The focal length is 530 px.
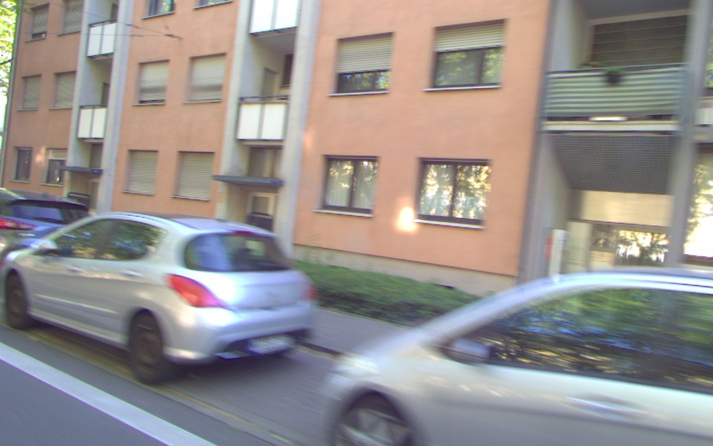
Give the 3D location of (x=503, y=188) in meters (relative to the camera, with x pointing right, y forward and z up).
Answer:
(3.03, 10.66, 0.68)

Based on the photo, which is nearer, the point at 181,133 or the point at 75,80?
the point at 181,133

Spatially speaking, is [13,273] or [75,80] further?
[75,80]

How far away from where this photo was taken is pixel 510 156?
10587 millimetres

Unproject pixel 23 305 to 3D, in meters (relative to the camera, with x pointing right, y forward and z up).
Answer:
(-3.80, 6.55, -0.93)

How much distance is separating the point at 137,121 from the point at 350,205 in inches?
378

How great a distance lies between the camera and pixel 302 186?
1407 cm

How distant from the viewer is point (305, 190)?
14016 millimetres

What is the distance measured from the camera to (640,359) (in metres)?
3.67

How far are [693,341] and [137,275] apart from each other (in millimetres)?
4633

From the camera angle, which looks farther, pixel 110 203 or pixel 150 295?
pixel 110 203

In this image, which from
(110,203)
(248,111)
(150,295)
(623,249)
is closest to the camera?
(150,295)

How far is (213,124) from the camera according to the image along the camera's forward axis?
1655 cm

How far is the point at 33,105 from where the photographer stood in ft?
79.4

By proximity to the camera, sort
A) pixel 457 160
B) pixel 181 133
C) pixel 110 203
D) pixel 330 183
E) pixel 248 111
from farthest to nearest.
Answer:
pixel 110 203
pixel 181 133
pixel 248 111
pixel 330 183
pixel 457 160

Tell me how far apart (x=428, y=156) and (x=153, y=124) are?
35.1 feet

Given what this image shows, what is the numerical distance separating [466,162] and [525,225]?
79.1 inches

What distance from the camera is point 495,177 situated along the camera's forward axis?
423 inches

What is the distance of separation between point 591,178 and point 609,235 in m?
1.23

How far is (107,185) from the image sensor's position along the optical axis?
63.9ft

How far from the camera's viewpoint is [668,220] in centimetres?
853

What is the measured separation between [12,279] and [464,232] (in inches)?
303

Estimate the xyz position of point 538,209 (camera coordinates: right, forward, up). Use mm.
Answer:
(3551, 10021, 256)
